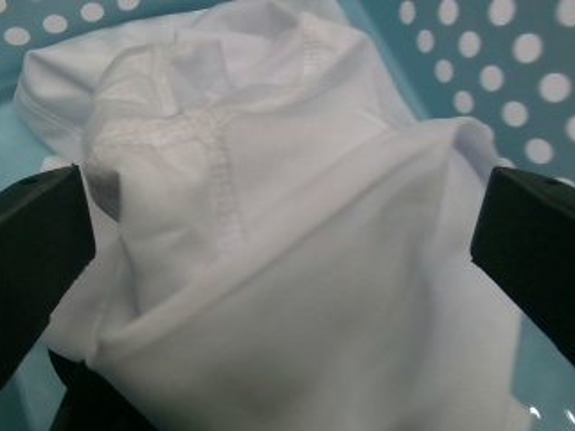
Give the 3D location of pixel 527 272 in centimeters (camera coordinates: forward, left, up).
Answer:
(7.9, -4.6, -1.1)

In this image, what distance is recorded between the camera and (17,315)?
6.1 centimetres

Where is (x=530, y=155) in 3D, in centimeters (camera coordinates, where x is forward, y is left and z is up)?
(14.0, -8.2, 2.1)

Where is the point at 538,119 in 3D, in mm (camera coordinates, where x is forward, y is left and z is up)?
(133, -81, 31)

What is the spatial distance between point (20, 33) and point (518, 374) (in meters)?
0.227

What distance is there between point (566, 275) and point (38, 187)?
96 millimetres

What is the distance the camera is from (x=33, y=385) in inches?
4.83

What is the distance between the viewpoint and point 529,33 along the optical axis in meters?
0.125

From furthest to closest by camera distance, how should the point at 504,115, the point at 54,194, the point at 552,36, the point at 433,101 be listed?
the point at 433,101 → the point at 504,115 → the point at 552,36 → the point at 54,194

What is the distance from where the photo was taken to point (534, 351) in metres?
0.157

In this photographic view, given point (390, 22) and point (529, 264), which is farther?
point (390, 22)

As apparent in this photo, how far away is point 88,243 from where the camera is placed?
84mm

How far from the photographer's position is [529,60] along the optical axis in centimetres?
12.8

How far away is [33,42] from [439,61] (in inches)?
6.26

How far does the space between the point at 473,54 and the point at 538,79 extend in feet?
0.082

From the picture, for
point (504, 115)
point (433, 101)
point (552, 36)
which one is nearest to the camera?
point (552, 36)

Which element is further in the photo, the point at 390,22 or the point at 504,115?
the point at 390,22

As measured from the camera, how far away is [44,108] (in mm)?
144

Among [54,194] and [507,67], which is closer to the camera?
[54,194]

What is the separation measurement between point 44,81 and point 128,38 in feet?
0.122

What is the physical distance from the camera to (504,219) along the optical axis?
83mm

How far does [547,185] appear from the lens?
7.9 centimetres
